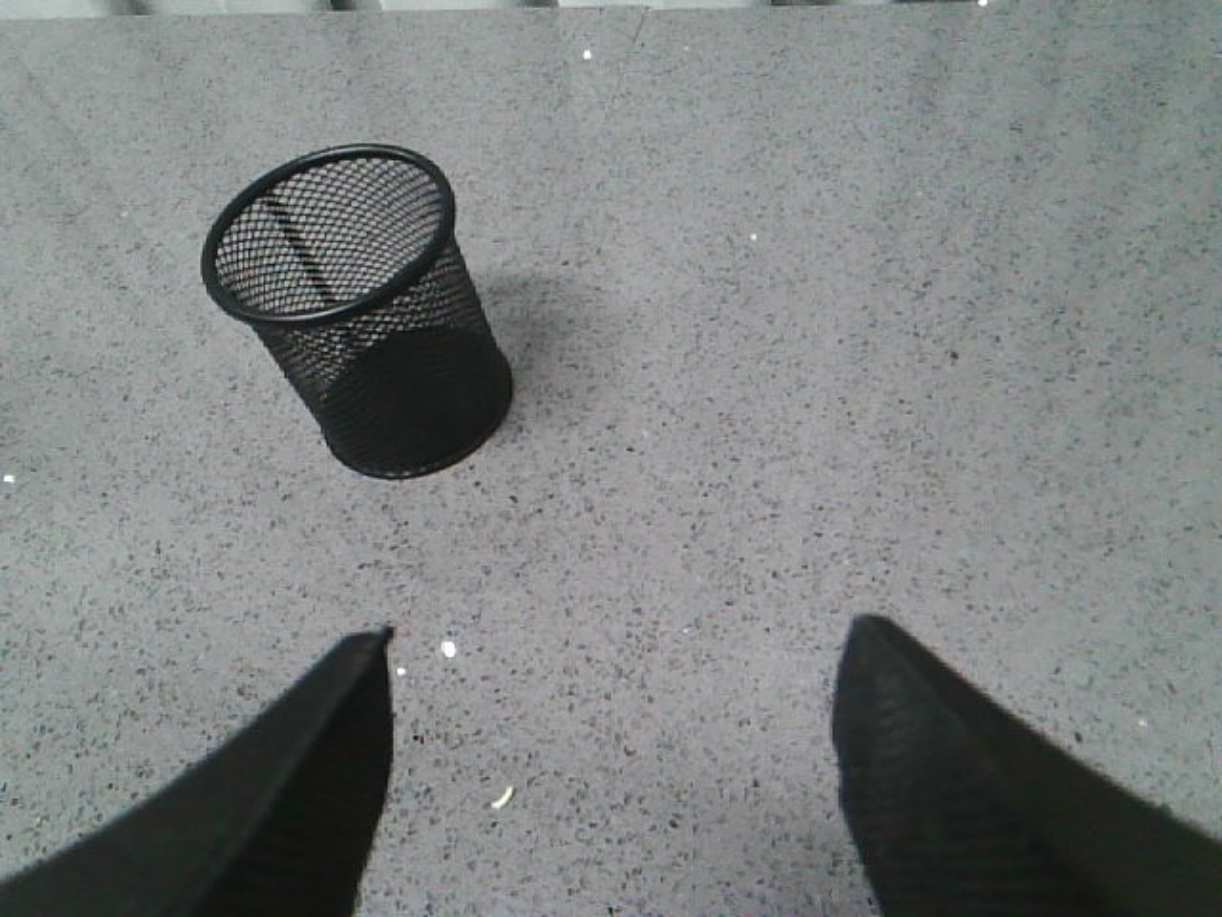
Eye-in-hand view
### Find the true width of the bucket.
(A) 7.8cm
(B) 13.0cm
(A)

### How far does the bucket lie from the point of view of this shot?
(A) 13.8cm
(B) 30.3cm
(B)

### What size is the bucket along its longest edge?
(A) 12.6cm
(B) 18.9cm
(A)

